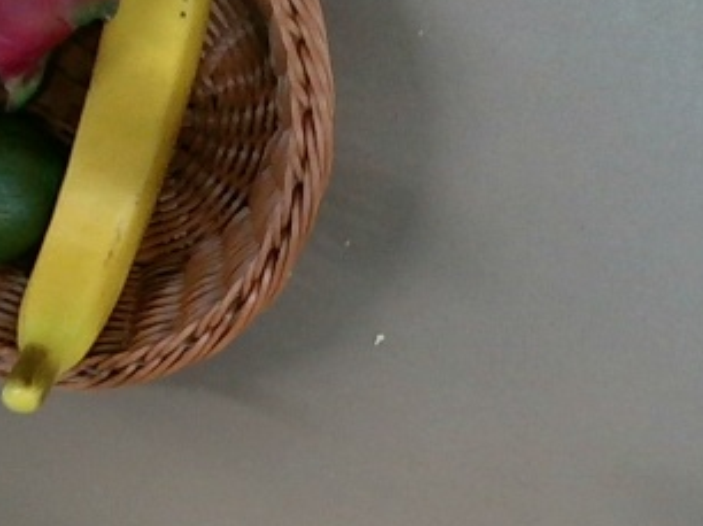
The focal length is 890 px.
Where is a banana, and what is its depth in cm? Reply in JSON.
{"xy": [150, 49], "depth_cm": 32.5}
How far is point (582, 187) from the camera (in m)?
0.377
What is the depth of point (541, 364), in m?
0.408
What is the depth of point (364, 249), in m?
0.403
